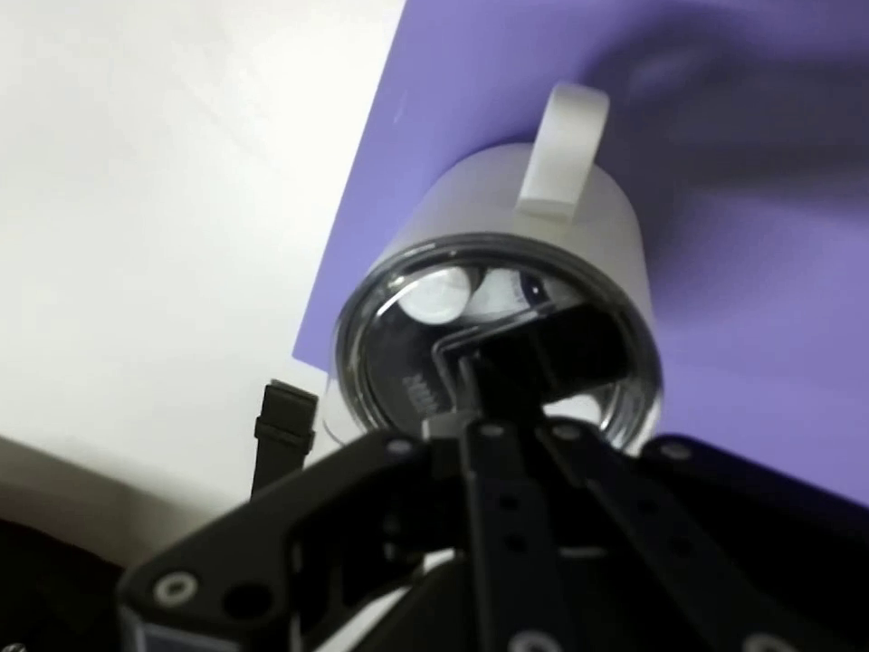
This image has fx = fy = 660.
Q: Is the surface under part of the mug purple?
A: Yes, it's purple.
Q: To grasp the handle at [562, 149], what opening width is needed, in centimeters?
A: About 1.5cm.
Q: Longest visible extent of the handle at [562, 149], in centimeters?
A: About 3.4cm.
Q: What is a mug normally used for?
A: It is normally used for holding drinks such as coffee or tea.
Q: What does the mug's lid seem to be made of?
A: It seems to be made of clear plastic.
